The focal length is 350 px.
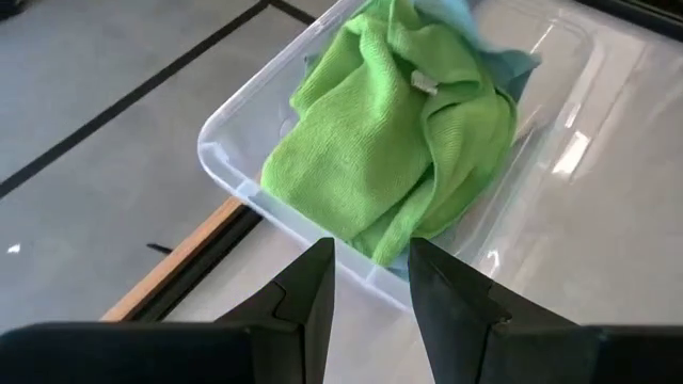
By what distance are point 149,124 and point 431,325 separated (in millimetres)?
1748

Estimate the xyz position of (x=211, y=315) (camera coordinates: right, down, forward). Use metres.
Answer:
(-0.119, 0.108, 0.310)

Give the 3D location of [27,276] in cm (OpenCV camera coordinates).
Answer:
(-114.9, 29.7, 124.2)

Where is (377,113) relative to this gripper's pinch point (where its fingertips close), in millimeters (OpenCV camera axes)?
(10, -67, 96)

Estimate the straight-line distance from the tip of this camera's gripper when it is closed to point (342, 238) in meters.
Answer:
0.11

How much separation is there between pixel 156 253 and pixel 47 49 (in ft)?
4.59

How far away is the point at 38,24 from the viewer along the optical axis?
1889mm

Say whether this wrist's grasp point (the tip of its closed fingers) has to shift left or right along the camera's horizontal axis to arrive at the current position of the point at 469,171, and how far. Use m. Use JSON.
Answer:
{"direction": "right", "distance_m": 0.071}

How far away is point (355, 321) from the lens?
0.997ft

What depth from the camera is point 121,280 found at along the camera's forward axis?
4.038 feet

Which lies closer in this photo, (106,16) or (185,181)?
(185,181)

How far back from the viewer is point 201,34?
5.924 feet

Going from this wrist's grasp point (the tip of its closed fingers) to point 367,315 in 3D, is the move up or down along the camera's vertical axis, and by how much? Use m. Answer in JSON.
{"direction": "down", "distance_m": 0.087}

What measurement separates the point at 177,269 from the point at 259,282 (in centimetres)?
7.8

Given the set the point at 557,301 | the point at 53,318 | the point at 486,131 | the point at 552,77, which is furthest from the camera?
the point at 53,318

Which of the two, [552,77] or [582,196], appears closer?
[582,196]

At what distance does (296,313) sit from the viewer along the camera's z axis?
61 mm

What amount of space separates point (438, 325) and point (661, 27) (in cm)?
59.9

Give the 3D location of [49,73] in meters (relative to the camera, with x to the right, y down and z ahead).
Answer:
(-1.471, -0.611, 1.712)

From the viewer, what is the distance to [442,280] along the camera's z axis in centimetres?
7.8

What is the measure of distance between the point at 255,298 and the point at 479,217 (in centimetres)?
31.6

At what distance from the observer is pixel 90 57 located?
69.14 inches

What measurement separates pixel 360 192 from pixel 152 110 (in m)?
1.69

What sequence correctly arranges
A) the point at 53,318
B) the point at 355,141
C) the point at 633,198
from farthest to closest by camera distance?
the point at 53,318 > the point at 633,198 > the point at 355,141

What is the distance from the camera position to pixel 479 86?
0.788 feet

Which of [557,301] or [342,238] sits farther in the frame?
[557,301]

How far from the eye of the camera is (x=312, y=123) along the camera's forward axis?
8.32 inches
